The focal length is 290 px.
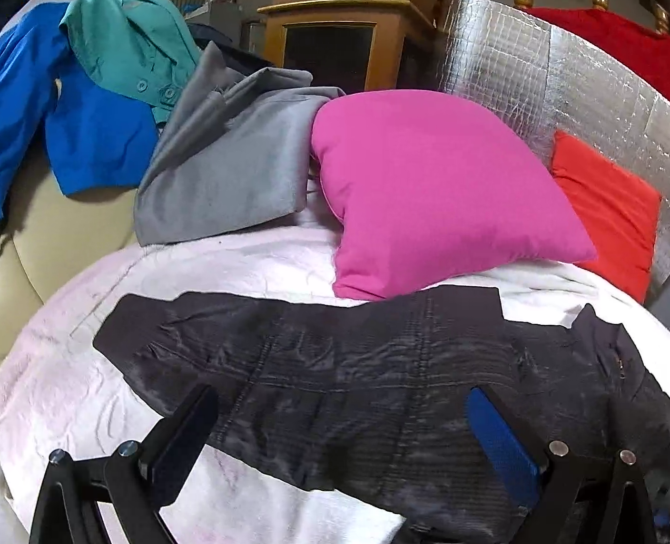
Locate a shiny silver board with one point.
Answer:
(578,81)

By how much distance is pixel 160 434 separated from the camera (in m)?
0.07

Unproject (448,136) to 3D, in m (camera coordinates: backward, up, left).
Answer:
(-0.362, 0.196, -0.158)

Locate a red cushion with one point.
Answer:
[611,214]

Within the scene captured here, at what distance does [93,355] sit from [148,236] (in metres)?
0.20

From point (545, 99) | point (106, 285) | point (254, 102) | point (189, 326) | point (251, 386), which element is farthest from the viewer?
point (545, 99)

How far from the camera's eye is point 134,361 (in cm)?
22.4

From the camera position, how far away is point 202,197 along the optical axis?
1.300 ft

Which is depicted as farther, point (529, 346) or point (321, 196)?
point (321, 196)

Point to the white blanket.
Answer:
[79,385]

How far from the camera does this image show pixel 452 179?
33.4 cm

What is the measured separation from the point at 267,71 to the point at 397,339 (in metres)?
0.54

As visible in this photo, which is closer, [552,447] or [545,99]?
[552,447]

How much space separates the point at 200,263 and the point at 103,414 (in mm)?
230

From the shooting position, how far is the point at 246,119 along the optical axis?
18.21 inches

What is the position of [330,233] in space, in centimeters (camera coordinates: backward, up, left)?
(-44.0, 5.8, 0.7)

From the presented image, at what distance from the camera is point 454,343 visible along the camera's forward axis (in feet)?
0.59

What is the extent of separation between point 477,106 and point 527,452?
57.0 centimetres

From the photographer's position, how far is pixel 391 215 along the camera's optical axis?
332mm

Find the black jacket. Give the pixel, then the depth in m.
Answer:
(388, 390), 0.167 m

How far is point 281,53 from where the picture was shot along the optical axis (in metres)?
0.72

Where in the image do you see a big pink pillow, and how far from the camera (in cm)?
(435, 190), 33.1 cm
